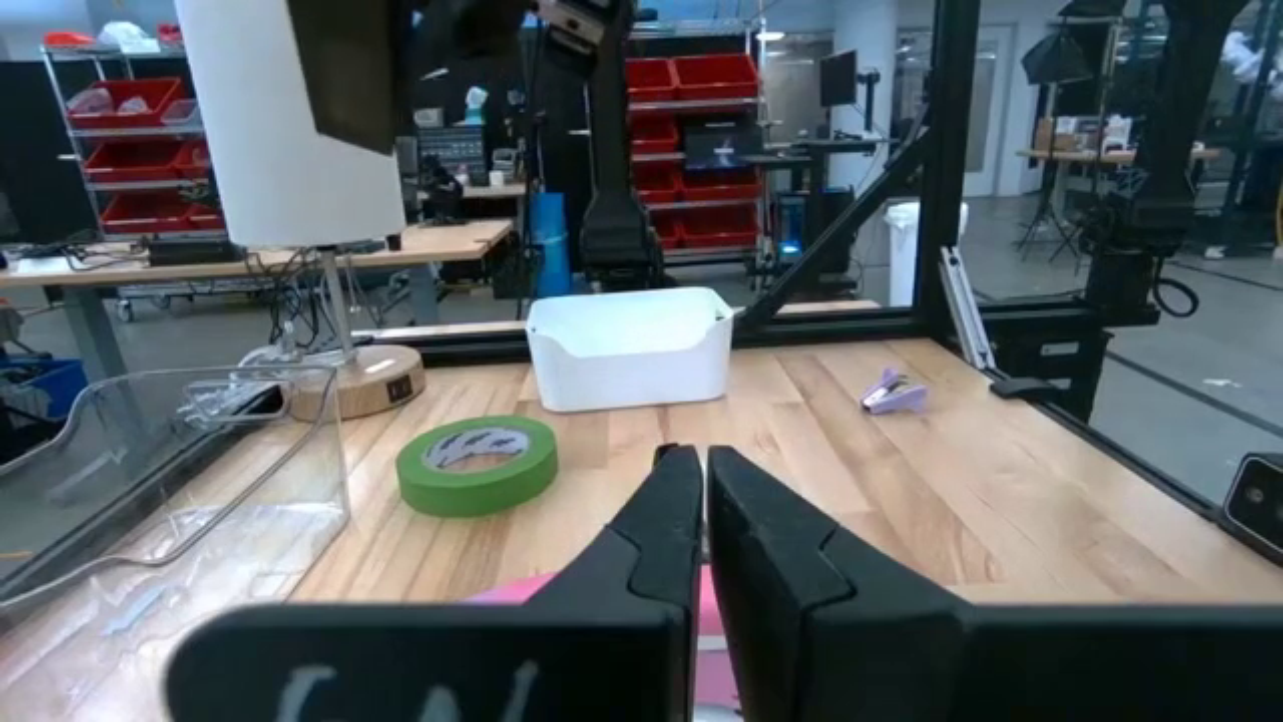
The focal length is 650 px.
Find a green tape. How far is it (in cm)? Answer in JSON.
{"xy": [444, 492], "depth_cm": 45.0}
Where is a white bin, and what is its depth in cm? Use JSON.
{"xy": [634, 372], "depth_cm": 60.4}
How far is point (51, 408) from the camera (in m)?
2.71
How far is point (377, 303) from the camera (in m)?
2.65
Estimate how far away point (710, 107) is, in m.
4.26
